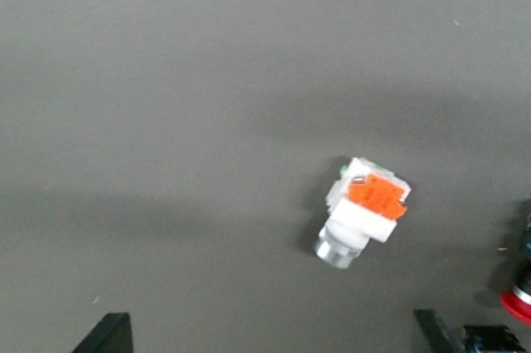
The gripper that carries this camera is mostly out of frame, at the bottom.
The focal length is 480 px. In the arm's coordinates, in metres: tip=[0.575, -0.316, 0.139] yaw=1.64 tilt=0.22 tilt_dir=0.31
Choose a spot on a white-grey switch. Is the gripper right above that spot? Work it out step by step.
White-grey switch: at (362, 211)
Spot straight below the gripper: (274, 195)
Gap right in the image: about 0.049 m
Gap up in the image: about 0.000 m
Image right, in the arm's axes = (cos(yaw), sin(yaw)) = (cos(1.64), sin(1.64)) = (-0.069, 0.998)
Image up, in the arm's axes = (-sin(yaw), cos(yaw)) = (-0.998, -0.069)
Move = gap right * image right + gap up * image up = 0.049 * (-0.069, 0.998) + 0.000 * (-0.998, -0.069) = (-0.003, 0.049) m
New position = tip + move = (0.575, -0.316) + (-0.003, 0.049) = (0.572, -0.267) m
Distance to move = sqrt((-0.003)^2 + 0.049^2) = 0.049 m
Lined up (within 0.02 m)? 0.049 >= 0.02, so no
